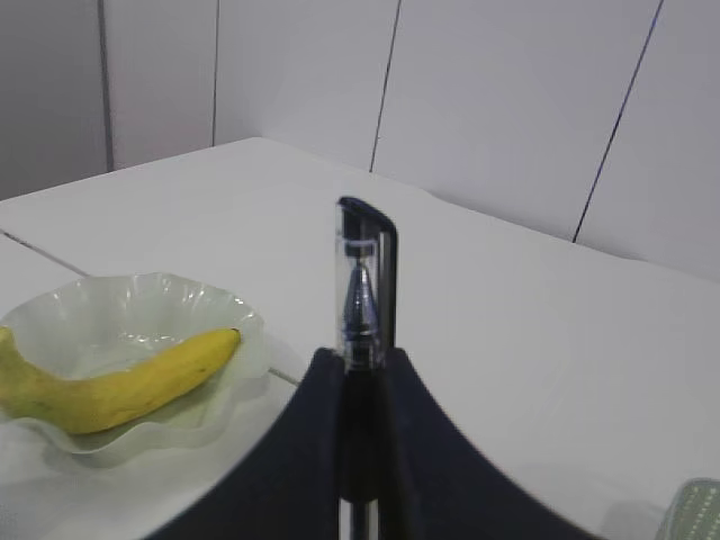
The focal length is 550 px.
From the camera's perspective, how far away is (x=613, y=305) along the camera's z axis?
74.6 cm

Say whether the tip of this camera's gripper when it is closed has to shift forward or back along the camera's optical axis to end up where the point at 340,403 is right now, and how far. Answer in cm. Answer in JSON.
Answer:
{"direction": "back", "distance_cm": 2.8}

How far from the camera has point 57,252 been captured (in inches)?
26.46

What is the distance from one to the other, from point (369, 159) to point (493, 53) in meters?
0.316

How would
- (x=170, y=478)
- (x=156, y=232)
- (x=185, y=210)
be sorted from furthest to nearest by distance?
1. (x=185, y=210)
2. (x=156, y=232)
3. (x=170, y=478)

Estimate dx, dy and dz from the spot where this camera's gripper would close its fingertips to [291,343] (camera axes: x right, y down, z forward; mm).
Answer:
(-72, 75, 455)

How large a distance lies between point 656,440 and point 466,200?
0.579 metres

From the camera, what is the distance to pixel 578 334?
66.8 centimetres

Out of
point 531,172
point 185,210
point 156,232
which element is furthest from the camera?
point 531,172

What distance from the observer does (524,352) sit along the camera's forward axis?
61.9cm

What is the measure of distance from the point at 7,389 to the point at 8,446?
7.0 centimetres

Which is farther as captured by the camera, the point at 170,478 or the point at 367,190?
the point at 367,190

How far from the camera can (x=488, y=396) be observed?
543 mm

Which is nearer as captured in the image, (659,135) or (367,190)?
(659,135)

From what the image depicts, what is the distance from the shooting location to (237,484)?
70mm

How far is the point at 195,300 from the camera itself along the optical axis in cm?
54.7

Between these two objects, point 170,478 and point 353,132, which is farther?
point 353,132

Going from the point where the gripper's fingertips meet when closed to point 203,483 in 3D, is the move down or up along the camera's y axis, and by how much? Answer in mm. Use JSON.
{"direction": "down", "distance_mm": 148}

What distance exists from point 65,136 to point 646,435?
1.430 metres

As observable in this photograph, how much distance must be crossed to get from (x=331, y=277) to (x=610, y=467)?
37.6 centimetres

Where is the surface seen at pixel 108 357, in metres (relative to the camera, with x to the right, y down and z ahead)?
(-0.233, 0.101, 0.513)

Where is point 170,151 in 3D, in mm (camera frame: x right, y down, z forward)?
(-491, -248, 1421)

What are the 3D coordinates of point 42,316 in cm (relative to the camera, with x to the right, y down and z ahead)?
(-27.8, 6.0, 48.4)

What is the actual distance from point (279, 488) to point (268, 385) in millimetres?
462

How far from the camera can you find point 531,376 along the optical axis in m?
0.582

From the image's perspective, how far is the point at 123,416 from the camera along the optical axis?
16.98 inches

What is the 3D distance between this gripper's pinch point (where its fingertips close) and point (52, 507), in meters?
0.361
